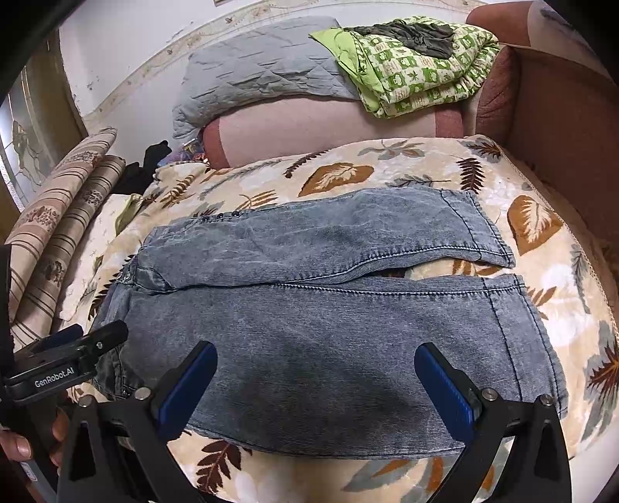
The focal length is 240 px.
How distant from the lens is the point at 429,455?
12.7 cm

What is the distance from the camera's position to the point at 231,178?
21.10 inches

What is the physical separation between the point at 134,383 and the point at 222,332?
134mm

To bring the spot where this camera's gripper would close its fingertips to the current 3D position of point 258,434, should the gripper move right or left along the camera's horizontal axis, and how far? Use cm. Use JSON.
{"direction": "left", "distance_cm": 4.6}

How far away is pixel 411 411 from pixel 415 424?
0.037 feet

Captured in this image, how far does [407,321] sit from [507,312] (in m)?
0.109

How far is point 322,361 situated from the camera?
20.2 cm

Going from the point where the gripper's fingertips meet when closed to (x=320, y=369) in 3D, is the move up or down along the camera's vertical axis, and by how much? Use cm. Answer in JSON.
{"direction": "down", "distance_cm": 4.9}

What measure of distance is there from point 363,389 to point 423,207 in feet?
0.730

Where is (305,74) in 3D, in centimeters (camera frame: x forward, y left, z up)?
(44.8, 1.8, 50.1)

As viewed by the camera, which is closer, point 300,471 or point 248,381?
point 300,471

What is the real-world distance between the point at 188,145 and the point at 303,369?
75.6 cm

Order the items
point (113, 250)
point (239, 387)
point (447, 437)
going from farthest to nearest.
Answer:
point (113, 250) → point (239, 387) → point (447, 437)

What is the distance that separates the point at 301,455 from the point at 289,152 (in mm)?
655

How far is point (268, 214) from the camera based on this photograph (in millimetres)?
360

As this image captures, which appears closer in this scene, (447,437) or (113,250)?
(447,437)

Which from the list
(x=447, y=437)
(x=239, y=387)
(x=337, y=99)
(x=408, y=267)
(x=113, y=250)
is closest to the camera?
(x=447, y=437)

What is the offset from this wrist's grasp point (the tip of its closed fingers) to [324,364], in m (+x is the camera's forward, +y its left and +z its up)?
(0.071, -0.009, -0.045)

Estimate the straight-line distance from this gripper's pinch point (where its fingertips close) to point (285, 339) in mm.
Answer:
103

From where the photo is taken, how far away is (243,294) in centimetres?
27.2

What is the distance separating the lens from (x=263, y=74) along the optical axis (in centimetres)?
45.1

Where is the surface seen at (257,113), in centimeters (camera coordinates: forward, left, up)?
(54.7, 15.2, 44.4)

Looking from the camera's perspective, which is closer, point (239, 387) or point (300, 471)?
point (300, 471)

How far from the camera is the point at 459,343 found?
6.88 inches

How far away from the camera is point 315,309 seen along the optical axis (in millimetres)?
242

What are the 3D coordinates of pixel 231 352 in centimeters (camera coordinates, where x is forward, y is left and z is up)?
(22.4, 8.2, -8.1)

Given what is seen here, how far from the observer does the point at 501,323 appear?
17.1cm
